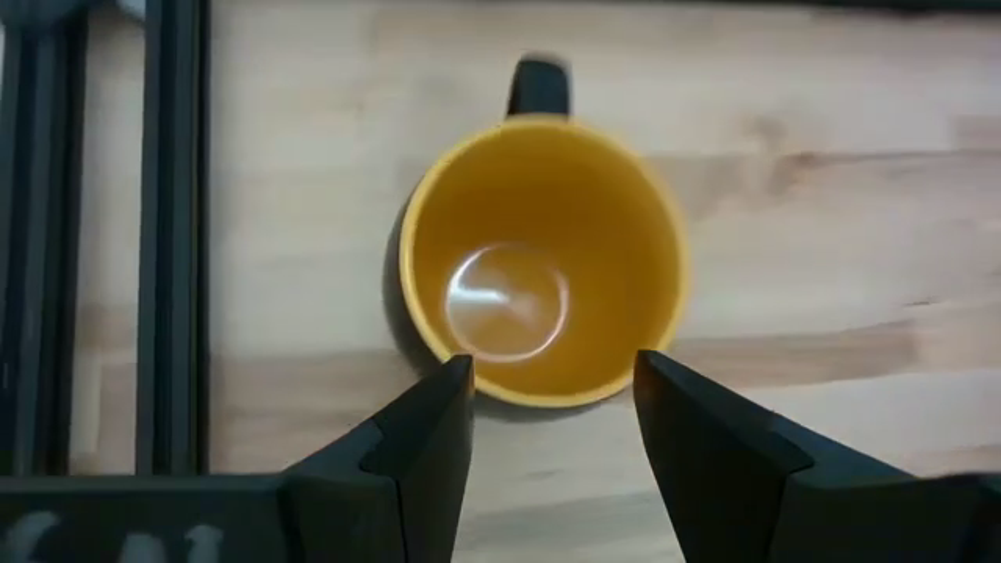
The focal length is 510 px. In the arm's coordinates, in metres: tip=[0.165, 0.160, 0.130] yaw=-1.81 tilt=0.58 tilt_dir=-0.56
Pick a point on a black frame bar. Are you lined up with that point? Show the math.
Black frame bar: at (172, 401)
Going straight down, the gripper lands at: (467, 381)
Gap right in the picture: about -0.127 m
Gap up in the picture: about -0.009 m
Picture right, in the arm's axes = (cos(yaw), sin(yaw)) = (cos(-1.81), sin(-1.81)) = (-0.237, -0.972)
Picture up, in the arm's axes = (-sin(yaw), cos(yaw)) = (0.972, -0.237)
Move = gap right * picture right + gap up * picture up = -0.127 * (-0.237, -0.972) + (-0.009) * (0.972, -0.237) = (0.021, 0.126) m
New position = tip + move = (0.165, 0.160) + (0.021, 0.126) = (0.186, 0.286) m
Length of the move = sqrt(0.021^2 + 0.126^2) = 0.128 m
Lined up (within 0.02 m)? 0.128 >= 0.02, so no
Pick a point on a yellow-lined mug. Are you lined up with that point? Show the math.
Yellow-lined mug: at (537, 279)
Going straight down, the gripper lands at: (467, 381)
Gap right in the picture: about 0.034 m
Gap up in the picture: about 0.050 m
Picture right, in the arm's axes = (cos(yaw), sin(yaw)) = (cos(-1.81), sin(-1.81)) = (-0.237, -0.972)
Picture up, in the arm's axes = (-sin(yaw), cos(yaw)) = (0.972, -0.237)
Move = gap right * picture right + gap up * picture up = 0.034 * (-0.237, -0.972) + 0.050 * (0.972, -0.237) = (0.041, -0.045) m
New position = tip + move = (0.165, 0.160) + (0.041, -0.045) = (0.206, 0.115) m
Length of the move = sqrt(0.041^2 + (-0.045)^2) = 0.061 m
Lined up (within 0.02 m)? 0.061 >= 0.02, so no
